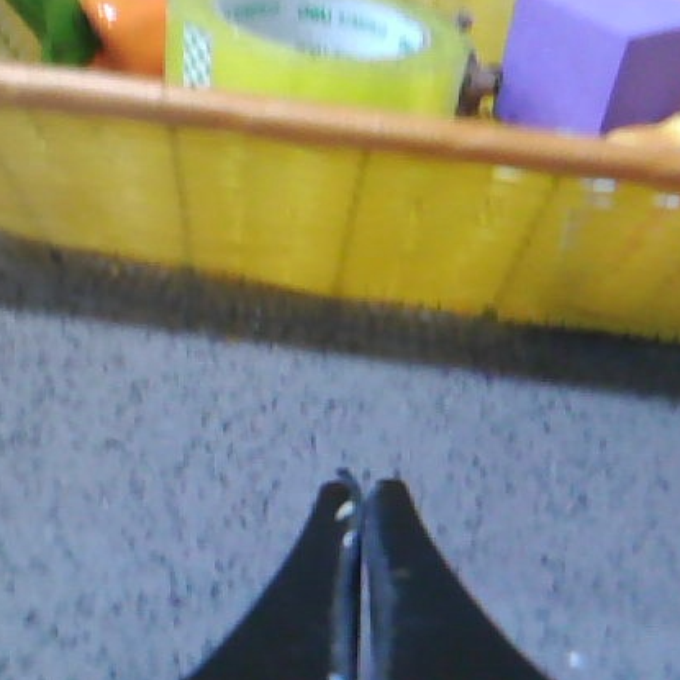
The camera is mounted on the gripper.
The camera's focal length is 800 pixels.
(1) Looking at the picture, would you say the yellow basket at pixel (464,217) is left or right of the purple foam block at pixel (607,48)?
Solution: left
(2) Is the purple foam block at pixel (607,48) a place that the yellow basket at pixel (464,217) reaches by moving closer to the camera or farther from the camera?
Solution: farther
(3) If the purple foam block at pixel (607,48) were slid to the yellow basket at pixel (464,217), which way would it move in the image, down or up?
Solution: down
